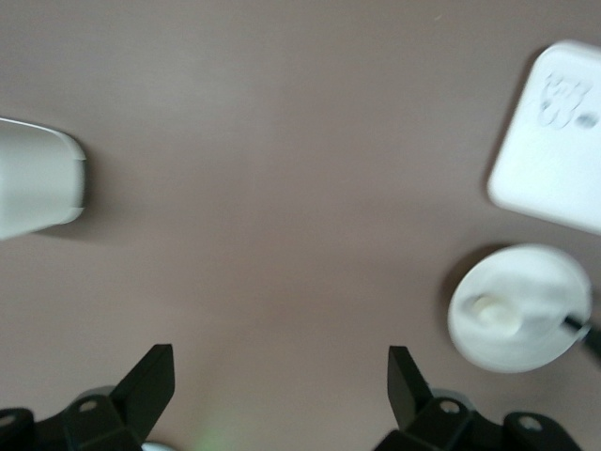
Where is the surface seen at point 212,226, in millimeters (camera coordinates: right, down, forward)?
(-136, -4, 545)

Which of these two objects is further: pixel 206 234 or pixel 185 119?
pixel 206 234

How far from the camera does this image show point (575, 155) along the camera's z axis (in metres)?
0.506

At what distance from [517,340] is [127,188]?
0.644m

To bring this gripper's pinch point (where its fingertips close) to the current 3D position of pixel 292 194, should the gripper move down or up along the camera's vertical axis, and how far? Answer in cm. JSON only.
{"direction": "up", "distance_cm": 11.3}

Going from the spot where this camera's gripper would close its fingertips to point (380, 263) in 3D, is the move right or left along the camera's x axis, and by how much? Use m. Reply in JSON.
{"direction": "right", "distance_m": 0.128}

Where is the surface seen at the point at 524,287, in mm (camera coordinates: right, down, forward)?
(339, 88, 553)

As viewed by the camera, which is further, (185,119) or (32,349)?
(32,349)

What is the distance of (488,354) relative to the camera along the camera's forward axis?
0.567 meters

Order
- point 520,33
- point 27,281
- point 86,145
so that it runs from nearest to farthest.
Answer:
point 520,33
point 86,145
point 27,281

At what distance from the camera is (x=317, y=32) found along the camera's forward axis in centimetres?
48.1

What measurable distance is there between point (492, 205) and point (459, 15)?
0.859 feet

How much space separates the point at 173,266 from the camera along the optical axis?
1.838 ft

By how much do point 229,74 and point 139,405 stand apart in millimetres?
464

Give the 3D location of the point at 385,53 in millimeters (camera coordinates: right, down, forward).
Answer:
(110, -236, 485)

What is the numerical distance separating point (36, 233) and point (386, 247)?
0.536 m

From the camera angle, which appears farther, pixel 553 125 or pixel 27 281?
pixel 27 281

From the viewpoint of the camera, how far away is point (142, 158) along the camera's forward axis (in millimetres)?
524

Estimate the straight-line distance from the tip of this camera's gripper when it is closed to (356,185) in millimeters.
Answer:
393

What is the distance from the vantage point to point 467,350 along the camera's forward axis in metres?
0.566

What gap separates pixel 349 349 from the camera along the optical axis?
58.8cm

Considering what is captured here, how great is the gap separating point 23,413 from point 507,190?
0.567 m

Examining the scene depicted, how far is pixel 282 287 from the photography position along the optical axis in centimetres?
56.5

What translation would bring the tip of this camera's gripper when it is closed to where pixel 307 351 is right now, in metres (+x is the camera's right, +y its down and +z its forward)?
(0.017, 0.136, 0.425)

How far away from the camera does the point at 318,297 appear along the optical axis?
56.8cm

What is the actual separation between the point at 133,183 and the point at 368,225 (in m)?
0.351

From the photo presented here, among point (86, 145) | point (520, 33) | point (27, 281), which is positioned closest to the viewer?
point (520, 33)
